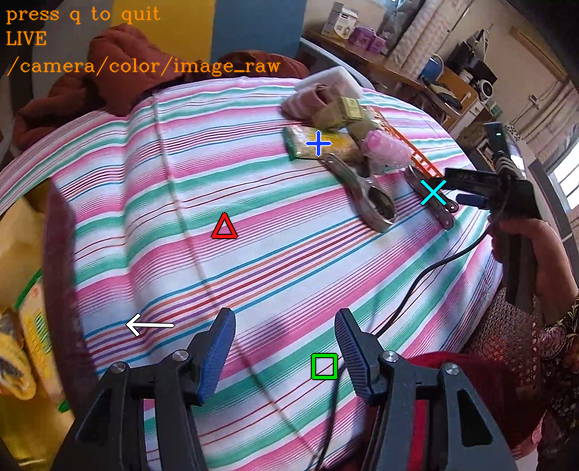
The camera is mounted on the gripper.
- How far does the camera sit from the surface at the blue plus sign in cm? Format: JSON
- {"result_cm": 24.2}
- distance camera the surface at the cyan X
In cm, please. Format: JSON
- {"result_cm": 26.9}
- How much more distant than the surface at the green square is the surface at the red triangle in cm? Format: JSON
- {"result_cm": 2.9}
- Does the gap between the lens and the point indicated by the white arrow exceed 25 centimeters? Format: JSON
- {"result": false}
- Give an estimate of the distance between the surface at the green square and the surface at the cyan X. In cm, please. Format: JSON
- {"result_cm": 28.3}
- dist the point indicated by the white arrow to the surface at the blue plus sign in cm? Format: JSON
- {"result_cm": 26.9}
